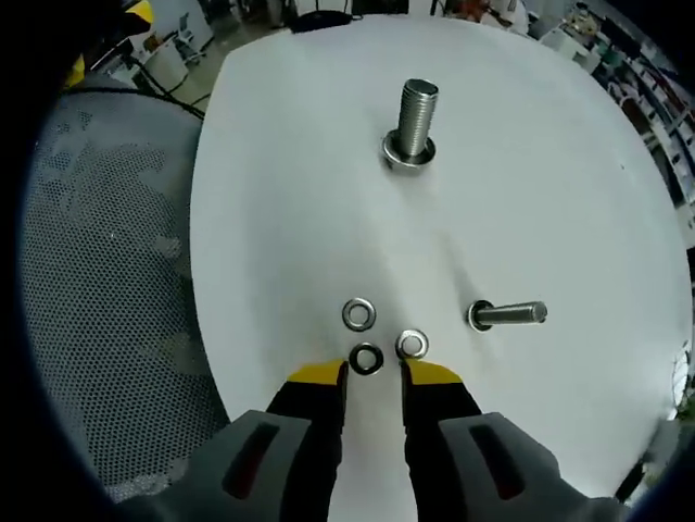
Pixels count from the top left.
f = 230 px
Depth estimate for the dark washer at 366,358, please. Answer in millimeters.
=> 127 millimetres
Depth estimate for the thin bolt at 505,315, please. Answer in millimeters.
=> 94 millimetres
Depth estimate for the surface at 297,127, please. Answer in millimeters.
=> 170 millimetres
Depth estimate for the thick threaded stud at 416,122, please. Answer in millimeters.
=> 111 millimetres
